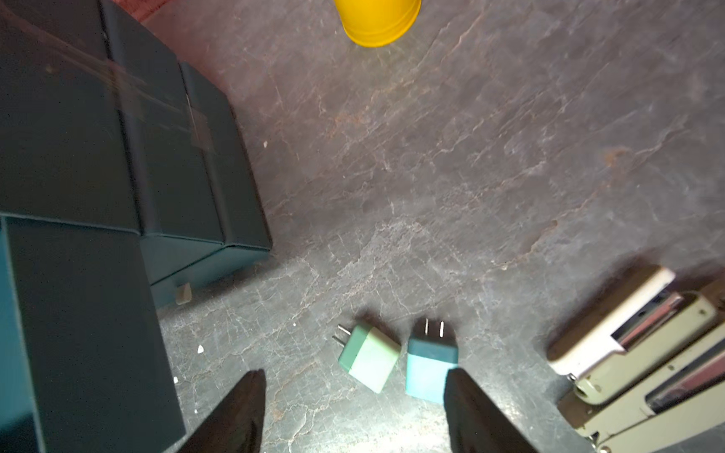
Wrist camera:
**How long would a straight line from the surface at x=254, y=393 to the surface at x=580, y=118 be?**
318 mm.

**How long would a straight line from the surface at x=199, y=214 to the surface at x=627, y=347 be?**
336 mm.

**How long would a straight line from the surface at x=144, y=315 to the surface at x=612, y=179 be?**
357 mm.

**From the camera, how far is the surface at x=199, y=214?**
224 mm.

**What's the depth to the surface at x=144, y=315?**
153 mm.

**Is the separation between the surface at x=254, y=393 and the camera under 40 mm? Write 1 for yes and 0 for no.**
0

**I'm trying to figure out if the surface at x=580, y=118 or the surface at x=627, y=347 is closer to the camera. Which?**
The surface at x=627, y=347.

